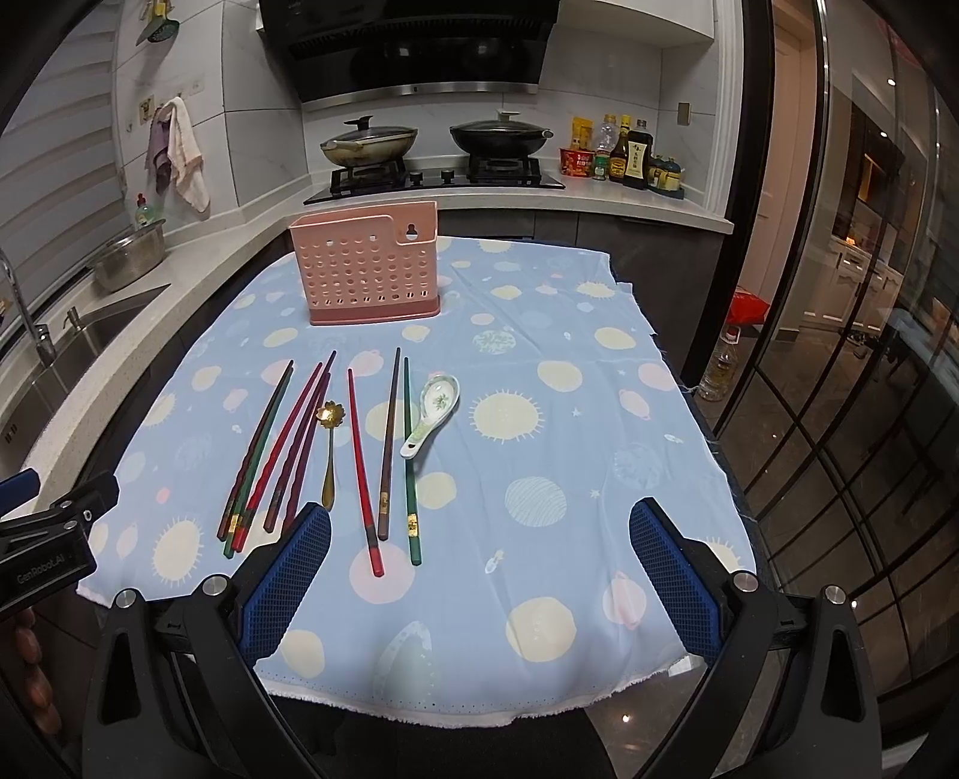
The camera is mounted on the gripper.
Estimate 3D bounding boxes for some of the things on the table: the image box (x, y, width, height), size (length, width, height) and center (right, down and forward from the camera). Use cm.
white ceramic spoon: [400, 374, 60, 85]; [11.5, 3.4, 2.8]; [-5.0, 2.2, 33.2] cm

